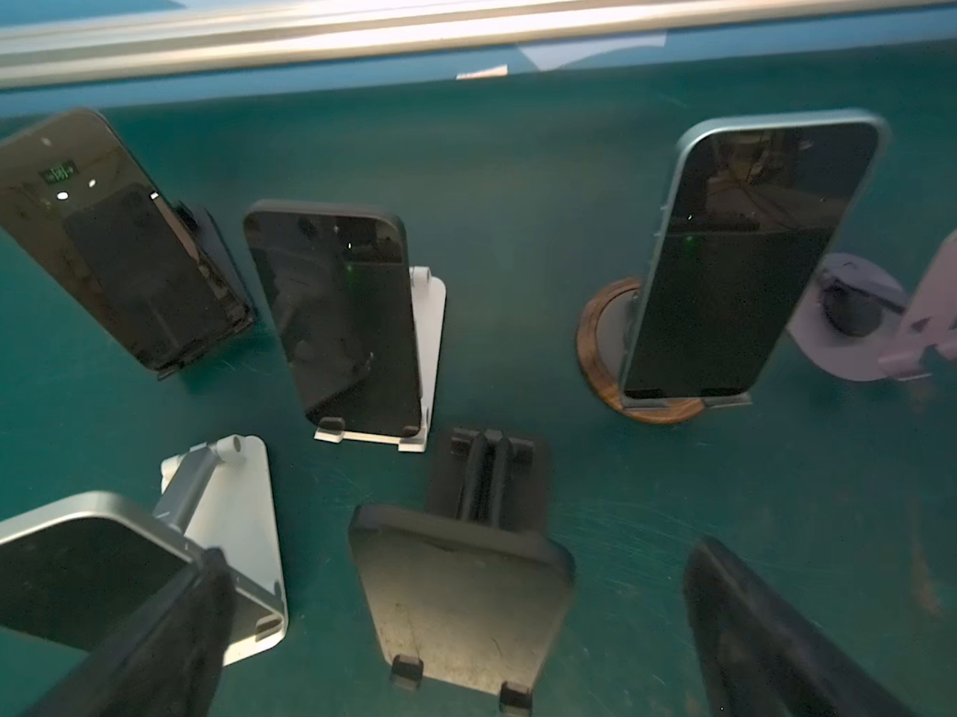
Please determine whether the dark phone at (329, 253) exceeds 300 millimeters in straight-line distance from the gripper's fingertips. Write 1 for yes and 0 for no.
0

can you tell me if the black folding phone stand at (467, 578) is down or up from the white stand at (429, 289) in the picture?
down

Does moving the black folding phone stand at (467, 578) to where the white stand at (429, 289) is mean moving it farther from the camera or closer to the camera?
farther

